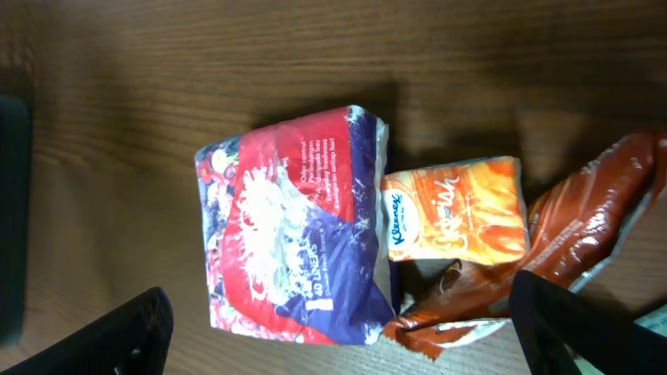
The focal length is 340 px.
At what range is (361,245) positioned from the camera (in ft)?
0.576

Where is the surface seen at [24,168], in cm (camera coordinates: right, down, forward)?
(-37.3, -2.2, 40.8)

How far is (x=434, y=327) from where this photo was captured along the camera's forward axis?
0.174 metres

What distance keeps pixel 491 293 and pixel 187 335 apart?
0.863 feet

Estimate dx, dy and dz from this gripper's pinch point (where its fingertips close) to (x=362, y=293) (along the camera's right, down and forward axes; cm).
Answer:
(1.7, 2.1, 8.3)

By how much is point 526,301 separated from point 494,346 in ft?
0.442

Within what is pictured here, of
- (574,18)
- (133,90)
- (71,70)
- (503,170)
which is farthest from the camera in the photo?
(71,70)

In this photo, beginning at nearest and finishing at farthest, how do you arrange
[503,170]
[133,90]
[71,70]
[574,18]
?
[503,170] → [574,18] → [133,90] → [71,70]

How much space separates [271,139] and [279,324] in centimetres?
10.8

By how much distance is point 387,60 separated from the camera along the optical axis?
223 mm

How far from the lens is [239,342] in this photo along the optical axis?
0.911 ft

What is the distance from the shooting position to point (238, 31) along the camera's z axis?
0.275 meters

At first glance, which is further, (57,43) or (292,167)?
(57,43)

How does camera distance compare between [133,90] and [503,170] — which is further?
[133,90]

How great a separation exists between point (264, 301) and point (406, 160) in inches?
4.86

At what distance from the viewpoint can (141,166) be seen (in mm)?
327

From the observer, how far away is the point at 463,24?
20.3 centimetres

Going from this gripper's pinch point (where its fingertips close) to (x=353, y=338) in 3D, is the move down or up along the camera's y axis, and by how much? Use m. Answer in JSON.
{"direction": "down", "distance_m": 0.047}

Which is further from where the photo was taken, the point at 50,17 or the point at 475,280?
the point at 50,17

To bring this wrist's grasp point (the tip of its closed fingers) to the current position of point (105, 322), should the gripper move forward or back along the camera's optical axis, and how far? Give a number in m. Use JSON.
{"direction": "back", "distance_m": 0.020}

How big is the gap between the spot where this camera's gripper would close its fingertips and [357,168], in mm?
93

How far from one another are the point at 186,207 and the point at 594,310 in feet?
0.974

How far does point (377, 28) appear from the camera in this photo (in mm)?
226

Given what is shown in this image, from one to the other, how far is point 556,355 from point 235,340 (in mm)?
255

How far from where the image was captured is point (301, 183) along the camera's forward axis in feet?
0.595

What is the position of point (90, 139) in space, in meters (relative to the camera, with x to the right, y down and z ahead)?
(-0.259, -0.051, 0.361)

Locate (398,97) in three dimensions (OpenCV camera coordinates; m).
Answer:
(0.044, -0.058, 0.220)
